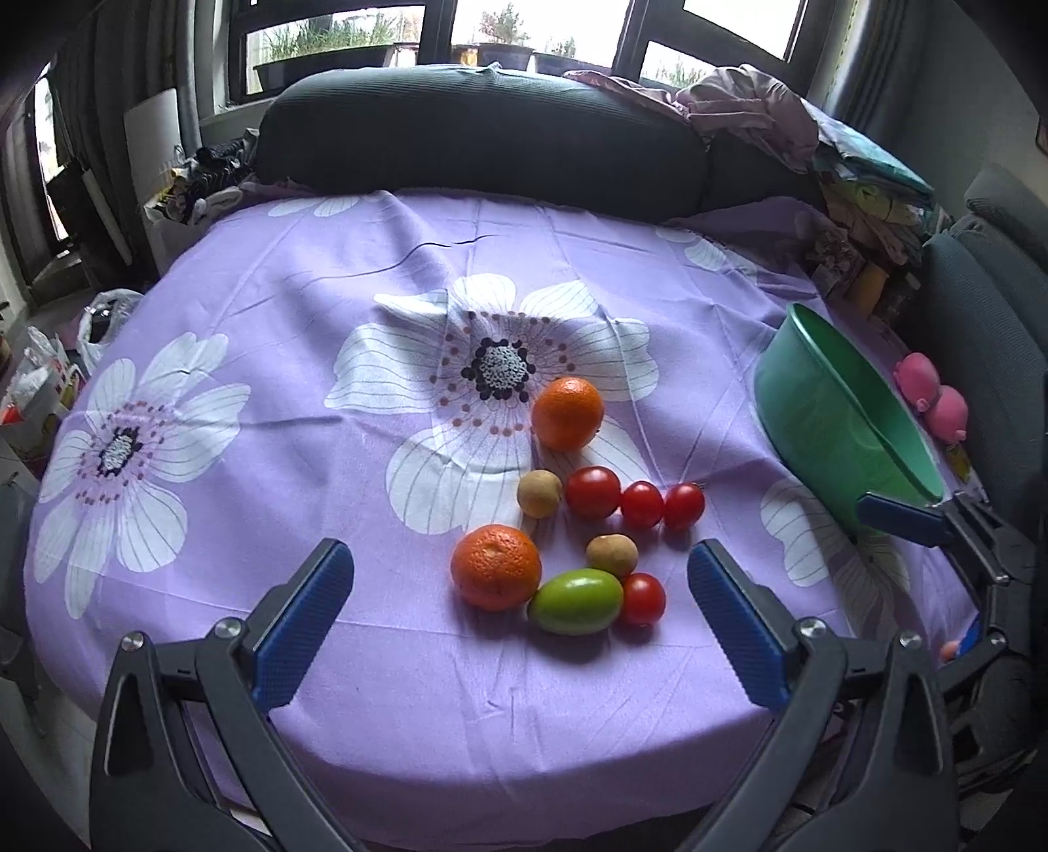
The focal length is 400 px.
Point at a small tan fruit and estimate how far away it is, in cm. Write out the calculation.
Pixel: (540, 489)
Opposite edges: (539, 469), (539, 518)
Span in pixels = 518 − 469 = 49 px
Physical span ≈ 2.7 cm
Depth = focal length × physical span / span in pixels = 400 × 2.7 / 49 = 22.0 cm
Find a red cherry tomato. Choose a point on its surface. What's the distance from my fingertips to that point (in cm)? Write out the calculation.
Where the fingertips would meet: at (525, 534), depth ≈ 13.1 cm
Red cherry tomato: at (591, 489), depth ≈ 21.8 cm
Forward = object depth − fingertip depth = 21.8 − 13.1 = 8.7 cm
Right of the fingertips ≈ 3.6 cm
Down from the fingertips ≈ -0.1 cm
Straight-line distance = √(forward² + right² + down²) = √(8.7² + 3.6² + (-0.1)²) = 9.4 cm
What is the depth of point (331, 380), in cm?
23.5
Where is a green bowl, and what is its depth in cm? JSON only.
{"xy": [835, 421], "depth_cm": 18.8}
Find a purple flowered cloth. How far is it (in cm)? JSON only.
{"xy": [340, 367], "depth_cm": 23.7}
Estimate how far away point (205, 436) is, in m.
0.207
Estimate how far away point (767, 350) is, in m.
0.267
